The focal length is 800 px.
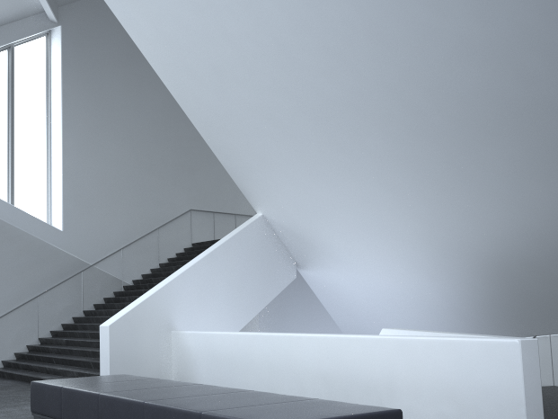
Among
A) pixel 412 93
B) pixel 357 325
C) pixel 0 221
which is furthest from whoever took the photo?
pixel 357 325

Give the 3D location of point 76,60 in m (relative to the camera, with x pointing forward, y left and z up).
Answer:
(22.50, 5.80, 4.28)

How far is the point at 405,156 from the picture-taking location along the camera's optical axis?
498 inches

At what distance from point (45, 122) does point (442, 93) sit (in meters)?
14.4

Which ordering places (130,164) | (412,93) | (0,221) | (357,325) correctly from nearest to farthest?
1. (412,93)
2. (0,221)
3. (357,325)
4. (130,164)

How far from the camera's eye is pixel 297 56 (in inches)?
481

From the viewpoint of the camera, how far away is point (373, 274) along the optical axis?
17762mm

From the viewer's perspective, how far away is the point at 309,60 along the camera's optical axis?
12.1 metres

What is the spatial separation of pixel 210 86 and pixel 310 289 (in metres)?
12.0

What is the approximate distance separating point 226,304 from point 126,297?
4.84 metres

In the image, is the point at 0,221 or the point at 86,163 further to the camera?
the point at 86,163

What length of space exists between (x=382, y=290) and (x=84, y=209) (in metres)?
8.94

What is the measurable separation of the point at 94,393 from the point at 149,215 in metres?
15.1

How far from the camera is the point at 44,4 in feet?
67.8

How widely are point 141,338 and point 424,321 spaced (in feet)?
22.0

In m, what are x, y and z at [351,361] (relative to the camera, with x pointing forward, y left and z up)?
(11.41, -1.02, -2.15)

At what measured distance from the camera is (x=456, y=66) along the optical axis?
10.1 m

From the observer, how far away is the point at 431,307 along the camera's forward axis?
17175 mm

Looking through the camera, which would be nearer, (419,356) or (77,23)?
(419,356)

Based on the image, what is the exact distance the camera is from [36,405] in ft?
35.7

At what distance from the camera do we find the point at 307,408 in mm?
7624

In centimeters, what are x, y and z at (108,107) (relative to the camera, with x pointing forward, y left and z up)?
(2328, 506, 303)

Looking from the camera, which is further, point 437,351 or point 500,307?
point 500,307
